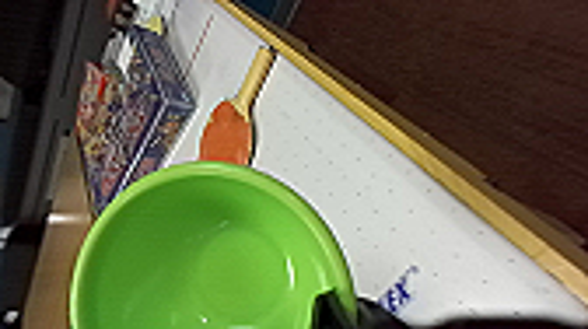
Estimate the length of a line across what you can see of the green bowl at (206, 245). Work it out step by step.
Actual span ≈ 11.7 cm
Endpoints: (82, 245), (337, 245)
Span in pixels = 337 - 82 = 255 px
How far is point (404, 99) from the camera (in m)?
1.14
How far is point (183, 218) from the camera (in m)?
0.16
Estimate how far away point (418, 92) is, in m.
1.11
